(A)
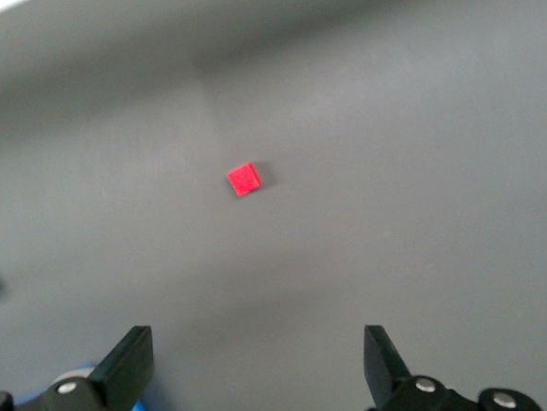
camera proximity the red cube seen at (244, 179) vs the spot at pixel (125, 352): the spot at pixel (125, 352)
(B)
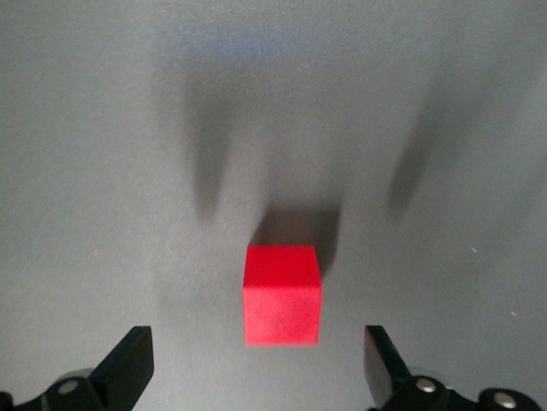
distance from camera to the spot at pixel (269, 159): 16.4cm
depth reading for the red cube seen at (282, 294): 15.1cm
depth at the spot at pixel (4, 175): 16.6cm
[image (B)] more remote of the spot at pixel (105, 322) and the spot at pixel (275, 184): the spot at pixel (105, 322)
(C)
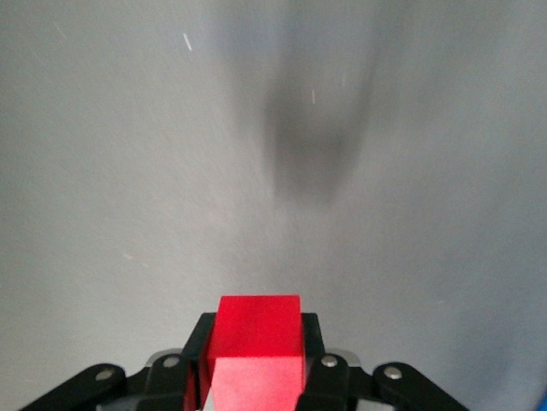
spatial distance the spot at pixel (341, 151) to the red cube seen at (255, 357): 12.4cm
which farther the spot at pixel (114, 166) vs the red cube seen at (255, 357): the spot at pixel (114, 166)
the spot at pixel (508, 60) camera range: 18.1cm
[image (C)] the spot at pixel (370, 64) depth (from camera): 18.3cm
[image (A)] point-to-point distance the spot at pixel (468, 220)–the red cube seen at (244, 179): 34.6cm
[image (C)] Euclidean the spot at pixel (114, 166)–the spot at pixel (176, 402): 15.6cm
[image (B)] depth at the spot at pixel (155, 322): 20.3cm
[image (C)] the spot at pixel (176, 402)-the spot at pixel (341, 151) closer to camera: the spot at pixel (176, 402)
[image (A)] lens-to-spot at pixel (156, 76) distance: 54.4cm
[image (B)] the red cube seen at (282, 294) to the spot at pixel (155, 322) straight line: 9.2cm
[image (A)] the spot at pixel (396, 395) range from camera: 10.4cm
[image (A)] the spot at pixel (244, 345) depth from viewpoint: 60.3cm
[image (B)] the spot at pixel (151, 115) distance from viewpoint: 15.5cm
